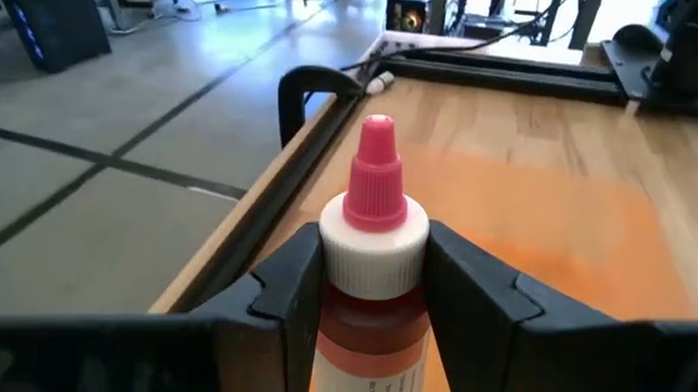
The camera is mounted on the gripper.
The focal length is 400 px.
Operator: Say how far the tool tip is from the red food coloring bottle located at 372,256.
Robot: It's 2.1cm.
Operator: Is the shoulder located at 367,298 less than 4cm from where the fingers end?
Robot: Yes.
